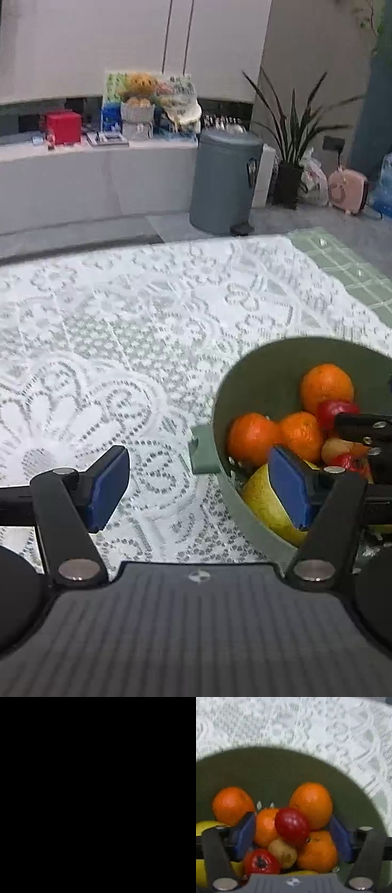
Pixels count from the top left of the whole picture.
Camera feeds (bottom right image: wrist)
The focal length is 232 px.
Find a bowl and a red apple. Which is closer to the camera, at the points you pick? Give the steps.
Bowl: at (266, 768), depth ≈ 23.4 cm
Red apple: at (292, 826), depth ≈ 19.0 cm
Comparison: 19.0 < 23.4
Closer to the camera: red apple
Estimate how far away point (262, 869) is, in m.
0.162
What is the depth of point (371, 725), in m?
0.428
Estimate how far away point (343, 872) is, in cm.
20.5
